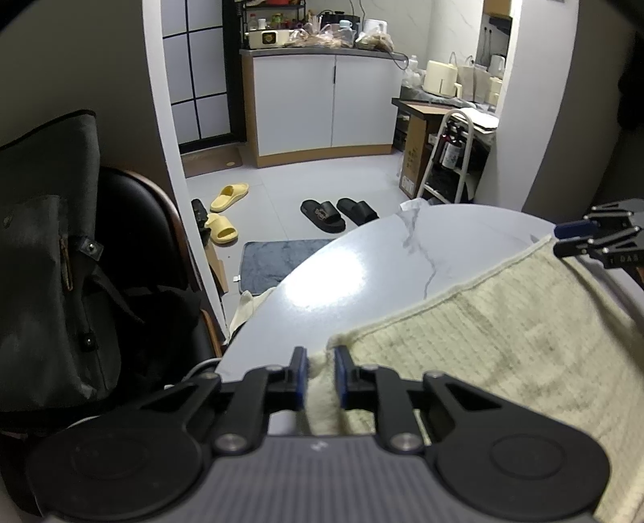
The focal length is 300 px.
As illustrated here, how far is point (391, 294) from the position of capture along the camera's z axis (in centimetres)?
20.9

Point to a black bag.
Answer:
[48,257]

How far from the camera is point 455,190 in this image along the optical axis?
1.18 meters

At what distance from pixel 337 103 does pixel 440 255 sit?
5.748 ft

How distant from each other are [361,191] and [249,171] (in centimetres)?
72.3

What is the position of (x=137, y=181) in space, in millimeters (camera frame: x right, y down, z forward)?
(-280, -155, 375)

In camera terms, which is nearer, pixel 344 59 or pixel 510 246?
pixel 510 246

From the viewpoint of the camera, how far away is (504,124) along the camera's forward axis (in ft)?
2.89

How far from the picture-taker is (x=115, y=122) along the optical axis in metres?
0.35

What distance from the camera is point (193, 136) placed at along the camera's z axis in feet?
6.28

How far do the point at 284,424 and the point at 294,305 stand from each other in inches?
3.19

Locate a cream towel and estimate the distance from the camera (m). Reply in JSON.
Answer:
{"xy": [502, 342], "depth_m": 0.182}

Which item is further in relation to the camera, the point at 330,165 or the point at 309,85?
the point at 330,165

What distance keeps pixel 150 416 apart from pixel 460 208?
330 millimetres

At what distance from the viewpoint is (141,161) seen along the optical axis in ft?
1.37

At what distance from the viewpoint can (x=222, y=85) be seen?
1700 millimetres

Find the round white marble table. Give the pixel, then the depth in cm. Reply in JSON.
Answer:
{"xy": [362, 265], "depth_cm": 22.8}

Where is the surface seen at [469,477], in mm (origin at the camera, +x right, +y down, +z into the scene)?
(28, 37, 42)

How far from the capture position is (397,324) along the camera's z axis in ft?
0.63

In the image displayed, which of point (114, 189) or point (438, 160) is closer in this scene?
point (114, 189)
